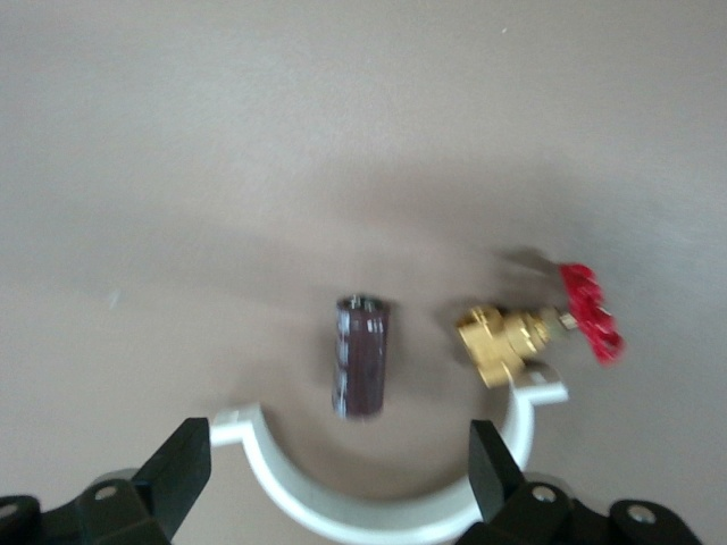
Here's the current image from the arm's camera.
(1) What's the spacing between the jaw tips and the dark cylindrical capacitor? Answer in cm.
Solution: roughly 6.9 centimeters
(2) Is the red handle still farther away than 2.1 centimeters along the line the tool tip is pointing? Reply YES or NO.
Solution: YES
(3) Shift needed to aim at the red handle, excluding any forward motion? Answer in cm.
Solution: right: 11.1 centimeters and up: 4.3 centimeters
